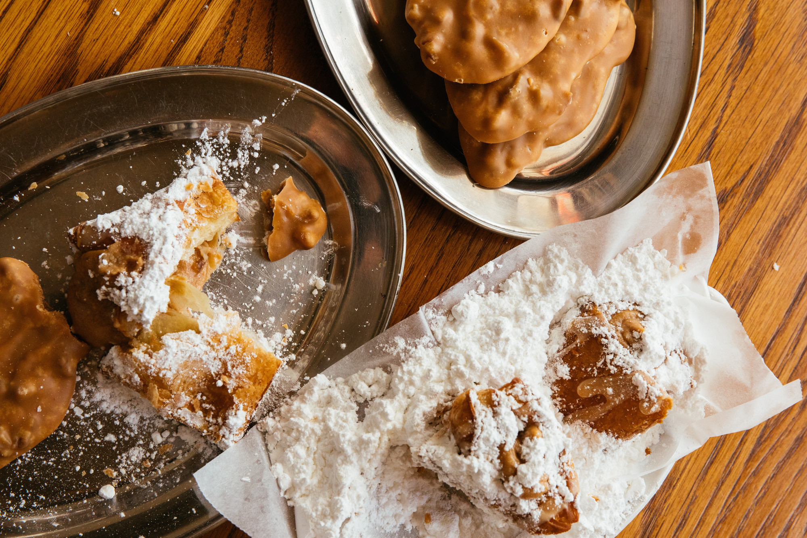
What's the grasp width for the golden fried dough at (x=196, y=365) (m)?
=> ~0.051 m
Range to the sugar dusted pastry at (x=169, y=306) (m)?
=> ~0.257 m
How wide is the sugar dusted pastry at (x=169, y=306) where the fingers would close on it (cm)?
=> ~6.4 cm
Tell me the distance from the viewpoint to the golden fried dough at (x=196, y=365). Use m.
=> ~0.258 m
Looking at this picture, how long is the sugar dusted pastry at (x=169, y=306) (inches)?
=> ~4.1 in
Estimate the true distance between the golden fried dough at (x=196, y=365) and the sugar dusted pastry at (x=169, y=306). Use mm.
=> ~26 mm
